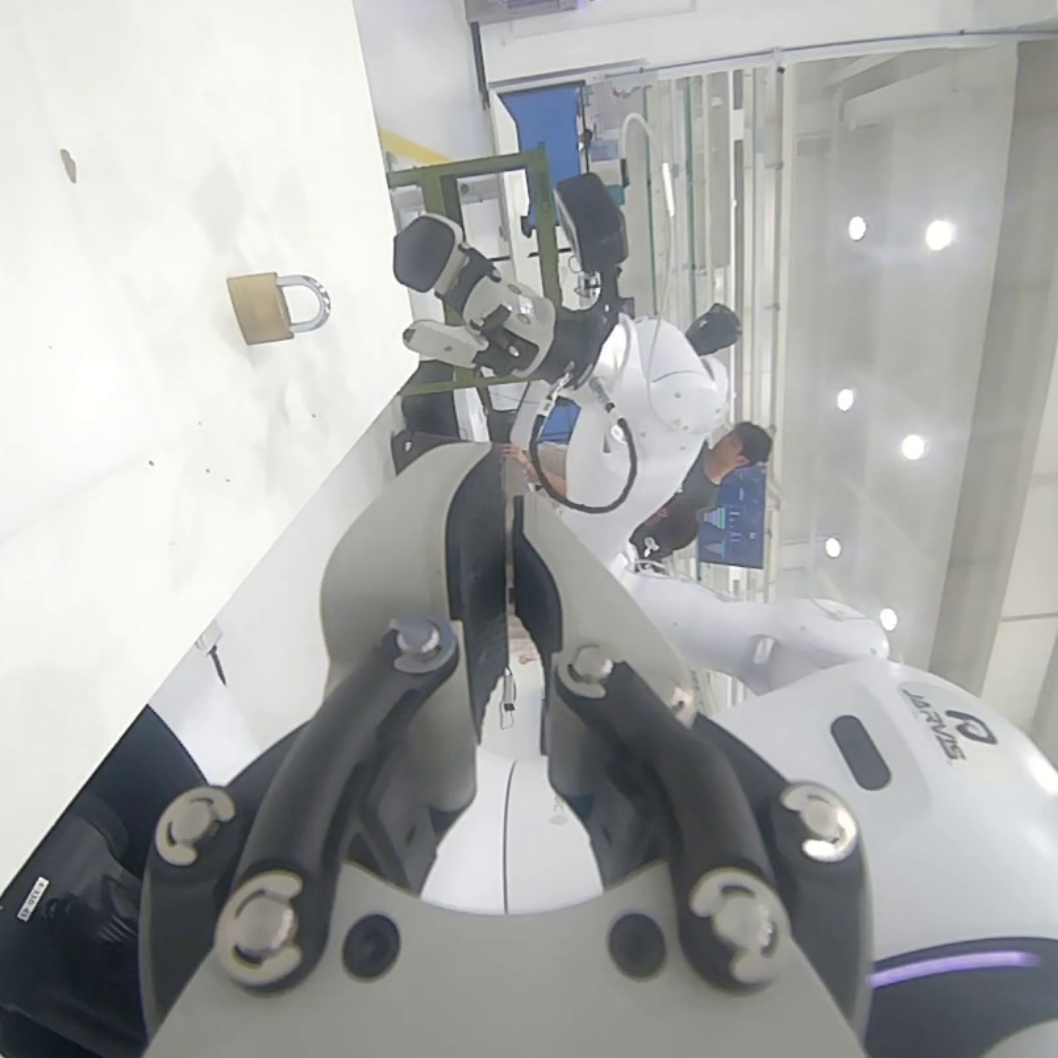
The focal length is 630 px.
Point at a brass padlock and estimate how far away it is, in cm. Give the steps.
Pixel: (259, 295)
Edges: (276, 275), (283, 339)
Apparent size = √((283 - 276)² + (339 - 275)²) = 64 px
Physical size ≈ 4.2 cm
Depth = focal length × physical size / apparent size = 630 × 4.2 / 64 = 41.3 cm
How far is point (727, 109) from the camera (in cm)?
502.1
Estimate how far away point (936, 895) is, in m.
0.361
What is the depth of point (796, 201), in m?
4.942
